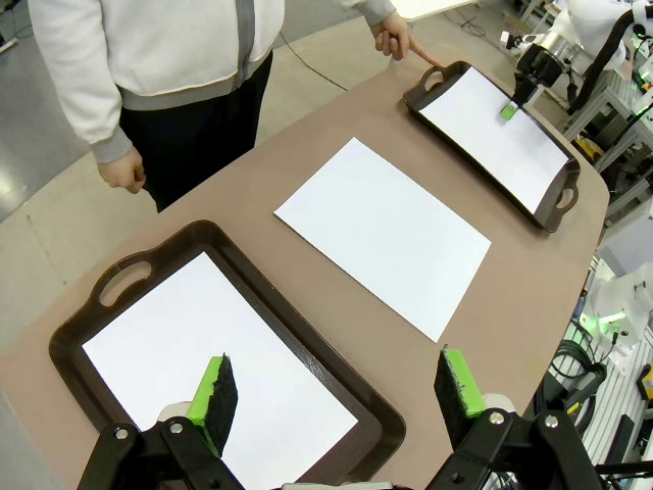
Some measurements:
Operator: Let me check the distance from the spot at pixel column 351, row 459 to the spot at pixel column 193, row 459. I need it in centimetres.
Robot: 39
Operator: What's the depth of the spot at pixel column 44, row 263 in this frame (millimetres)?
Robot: 1255
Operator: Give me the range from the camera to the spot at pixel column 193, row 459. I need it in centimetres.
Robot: 8
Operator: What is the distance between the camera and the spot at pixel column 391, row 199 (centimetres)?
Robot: 58
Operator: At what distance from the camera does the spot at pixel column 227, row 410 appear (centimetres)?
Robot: 13
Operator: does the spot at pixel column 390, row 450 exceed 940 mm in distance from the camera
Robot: No.
